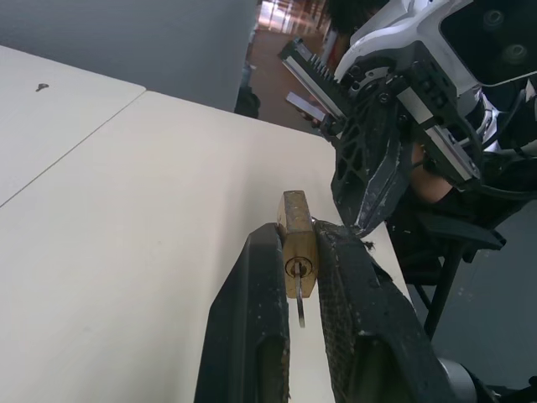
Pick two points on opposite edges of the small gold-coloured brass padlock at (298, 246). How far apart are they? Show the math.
Actual size ≈ 3.6 cm
Edge pixels: (292, 191), (305, 298)
Size in pixels = √((305 − 292)² + (298 − 191)²) = 108 px
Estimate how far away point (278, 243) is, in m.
0.085
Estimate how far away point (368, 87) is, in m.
0.159
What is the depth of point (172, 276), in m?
0.255
